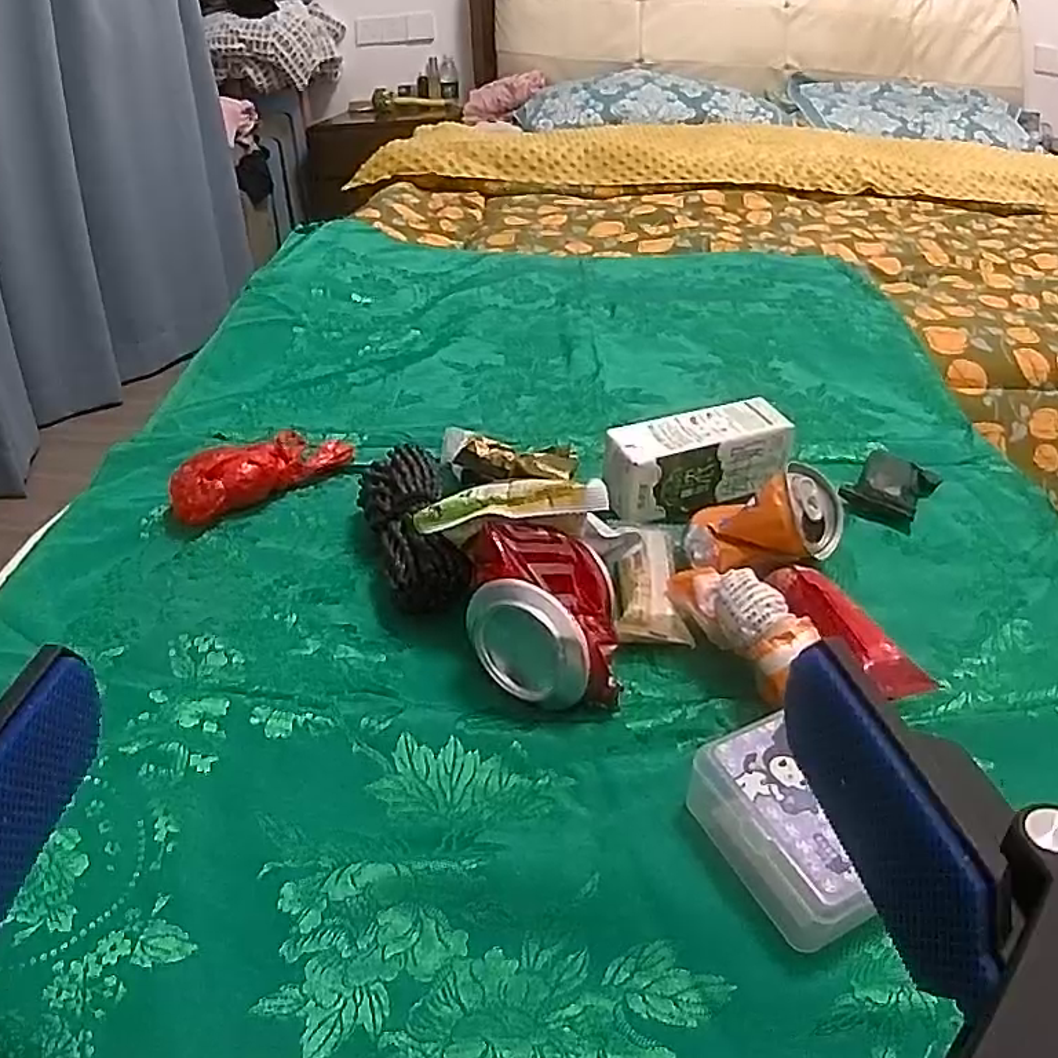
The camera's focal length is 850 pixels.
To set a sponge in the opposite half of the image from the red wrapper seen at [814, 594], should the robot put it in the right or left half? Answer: left
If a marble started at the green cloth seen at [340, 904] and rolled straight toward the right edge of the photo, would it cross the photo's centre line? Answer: yes
